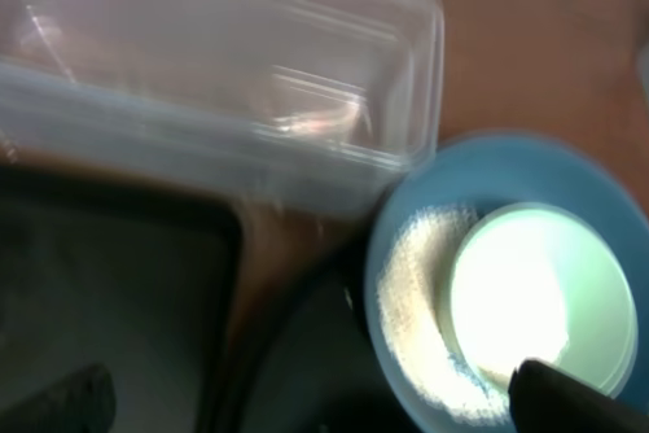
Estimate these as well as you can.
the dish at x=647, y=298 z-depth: 0.267 m
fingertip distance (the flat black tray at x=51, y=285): 0.229 m
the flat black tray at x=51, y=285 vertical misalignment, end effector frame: down: 0.070 m
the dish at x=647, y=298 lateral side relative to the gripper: right
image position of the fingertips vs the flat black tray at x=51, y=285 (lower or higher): lower
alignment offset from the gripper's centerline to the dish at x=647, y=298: right: 0.214 m and down: 0.083 m
